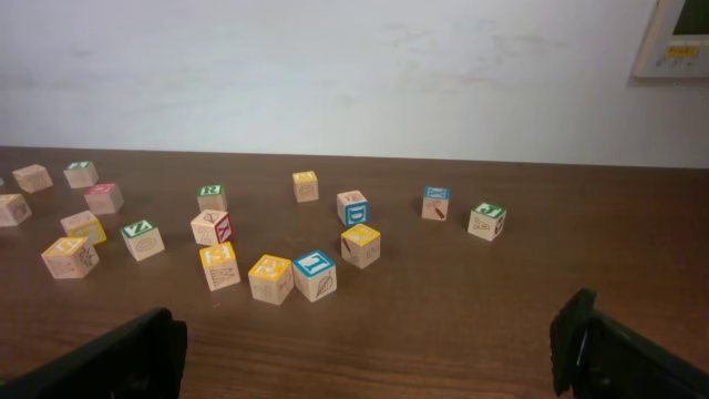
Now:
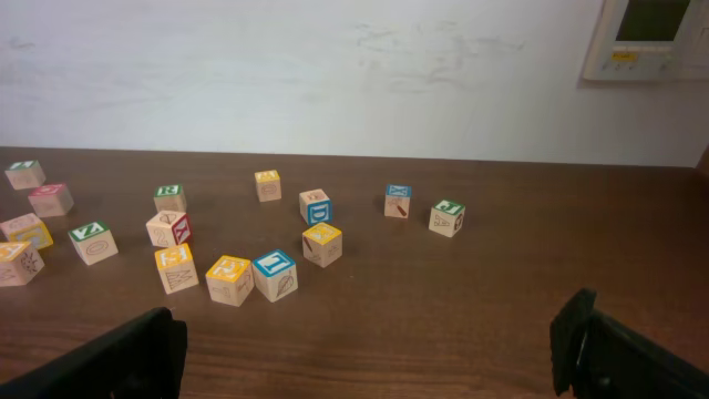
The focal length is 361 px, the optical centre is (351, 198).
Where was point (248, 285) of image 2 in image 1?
[289, 284]
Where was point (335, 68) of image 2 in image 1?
[371, 69]
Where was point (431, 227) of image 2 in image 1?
[470, 230]
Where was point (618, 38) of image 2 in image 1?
[676, 31]
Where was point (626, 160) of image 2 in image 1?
[681, 162]
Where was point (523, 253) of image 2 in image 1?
[568, 259]
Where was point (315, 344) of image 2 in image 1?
[354, 345]
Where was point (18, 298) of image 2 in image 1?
[77, 290]
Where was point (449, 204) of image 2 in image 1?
[489, 207]
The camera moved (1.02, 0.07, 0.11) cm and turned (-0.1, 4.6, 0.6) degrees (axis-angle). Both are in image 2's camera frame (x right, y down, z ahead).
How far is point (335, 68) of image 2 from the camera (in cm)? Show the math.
Match in image 1: (371, 69)
Lens distortion: small
Without the rotation = (371, 69) rotated by (0.1, -4.6, -0.6) degrees = (341, 68)
Disparity in x = 341 - 335 = 6 px, too small to triangulate
Depth: about 56.8 cm
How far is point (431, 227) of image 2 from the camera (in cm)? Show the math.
Match in image 1: (470, 230)
Lens distortion: small
Without the rotation = (470, 230) rotated by (0.1, -4.6, -0.6) degrees = (439, 228)
Disparity in x = 439 - 431 = 8 px, too small to triangulate
Depth: about 44.1 cm
